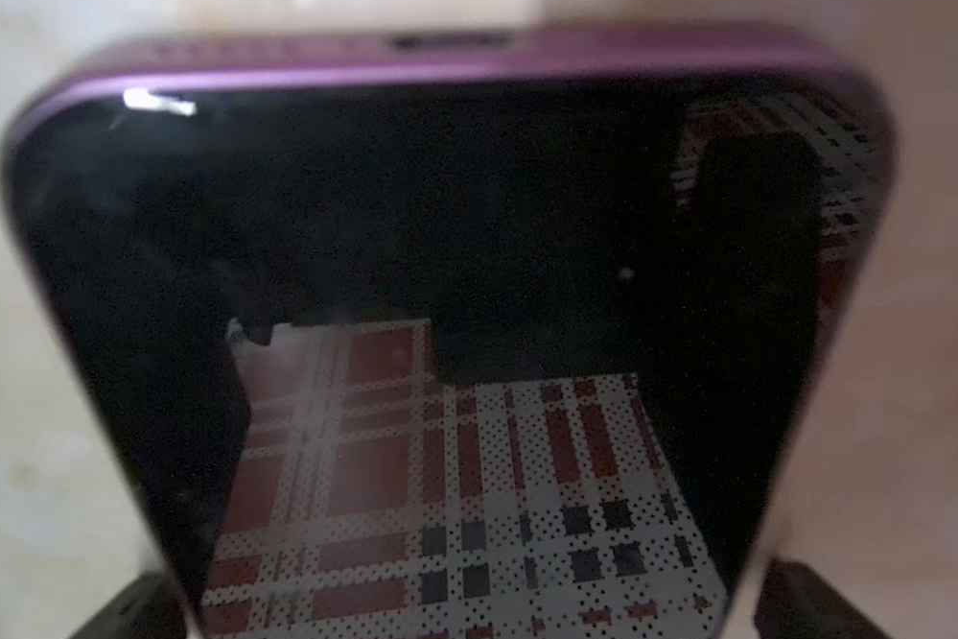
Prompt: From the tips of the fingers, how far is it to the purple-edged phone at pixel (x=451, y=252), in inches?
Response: Approx. 2.4 inches.

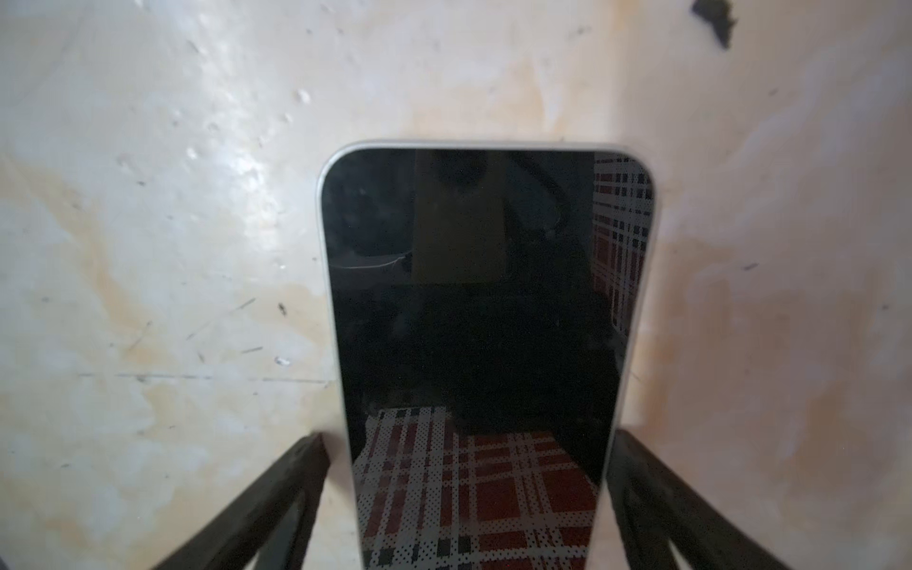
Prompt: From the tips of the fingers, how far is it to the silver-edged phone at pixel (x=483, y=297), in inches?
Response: Approx. 1.9 inches.

